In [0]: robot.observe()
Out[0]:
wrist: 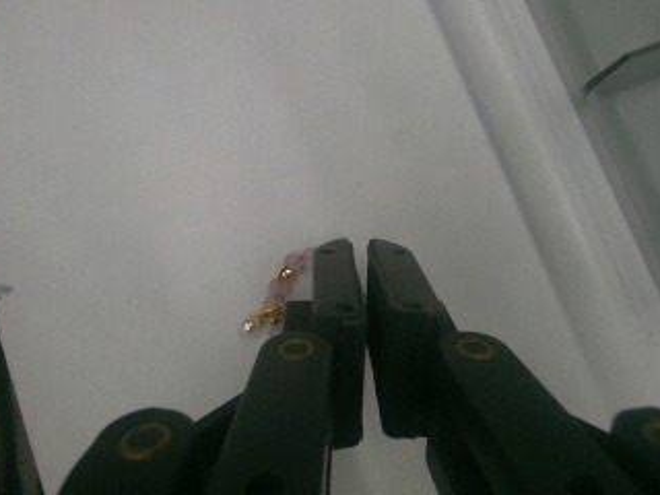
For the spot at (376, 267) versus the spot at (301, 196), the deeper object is the spot at (301, 196).
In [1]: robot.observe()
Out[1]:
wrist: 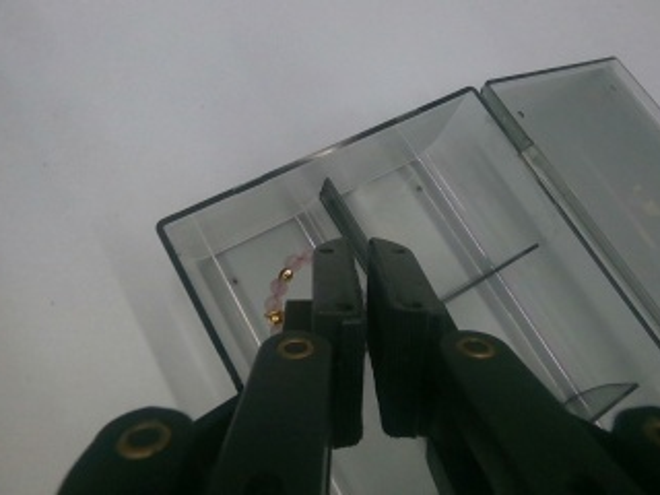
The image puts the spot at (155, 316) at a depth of 16.3 cm.
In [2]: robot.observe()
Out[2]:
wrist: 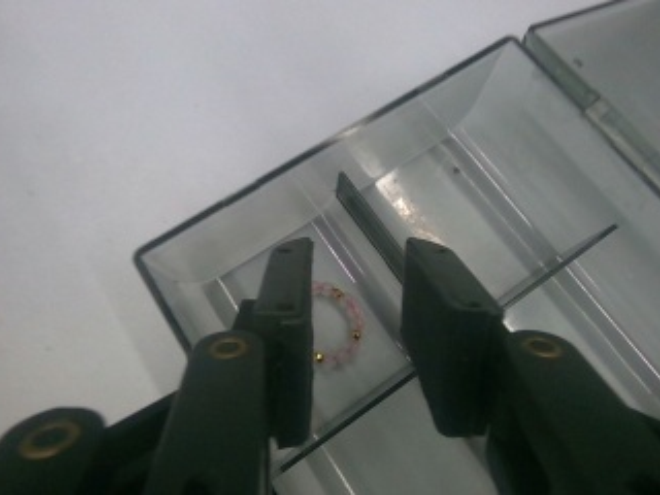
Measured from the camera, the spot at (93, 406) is 13.6 cm away.
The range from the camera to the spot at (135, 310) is 14.6 cm.
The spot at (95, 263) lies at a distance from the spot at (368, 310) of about 9.5 cm.
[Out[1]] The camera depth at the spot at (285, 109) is 20.4 cm.
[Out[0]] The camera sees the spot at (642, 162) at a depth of 10.9 cm.
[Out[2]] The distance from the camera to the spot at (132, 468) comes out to 6.1 cm.
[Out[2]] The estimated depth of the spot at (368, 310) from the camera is 14.8 cm.
